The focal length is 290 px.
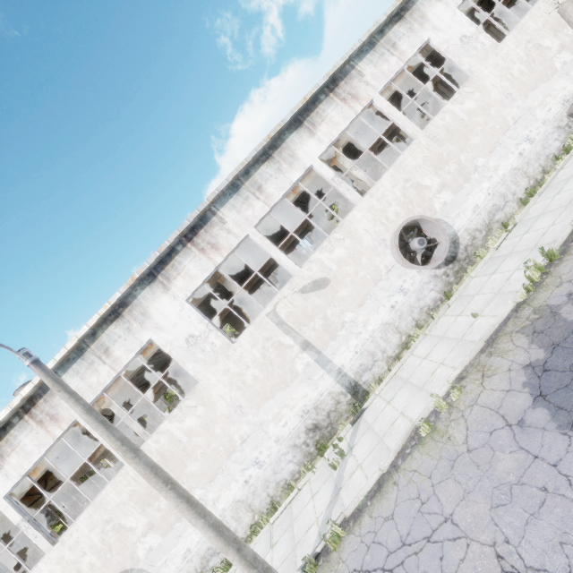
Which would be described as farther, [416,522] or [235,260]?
[235,260]

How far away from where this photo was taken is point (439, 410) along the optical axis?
741 centimetres

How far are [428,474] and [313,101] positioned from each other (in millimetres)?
13875

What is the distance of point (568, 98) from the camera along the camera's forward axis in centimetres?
1302

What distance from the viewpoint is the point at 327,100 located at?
1255 centimetres

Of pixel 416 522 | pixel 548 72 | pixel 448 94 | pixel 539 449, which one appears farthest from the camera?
pixel 448 94

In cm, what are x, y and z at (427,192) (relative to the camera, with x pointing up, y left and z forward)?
(408, -609, 1237)

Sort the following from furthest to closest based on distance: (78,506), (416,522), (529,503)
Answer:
(78,506) > (416,522) > (529,503)

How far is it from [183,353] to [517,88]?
61.3ft

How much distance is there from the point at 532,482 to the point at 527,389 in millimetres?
1916

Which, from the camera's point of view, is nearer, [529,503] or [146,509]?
[529,503]

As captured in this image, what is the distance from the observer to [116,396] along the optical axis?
14.2 meters

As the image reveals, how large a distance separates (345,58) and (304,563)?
1774 centimetres

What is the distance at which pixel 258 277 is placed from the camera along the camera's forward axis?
2711cm

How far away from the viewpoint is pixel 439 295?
11992 millimetres

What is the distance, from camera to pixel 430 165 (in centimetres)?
1248

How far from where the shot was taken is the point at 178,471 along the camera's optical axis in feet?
36.1

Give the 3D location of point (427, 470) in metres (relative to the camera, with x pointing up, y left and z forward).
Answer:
(-4.20, -3.22, 6.54)

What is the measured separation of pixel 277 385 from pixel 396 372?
4.60 m

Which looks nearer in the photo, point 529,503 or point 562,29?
point 529,503

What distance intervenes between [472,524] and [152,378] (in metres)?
29.6

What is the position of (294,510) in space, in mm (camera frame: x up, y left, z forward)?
(-7694, -261, 9828)

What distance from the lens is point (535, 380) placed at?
19.5 ft
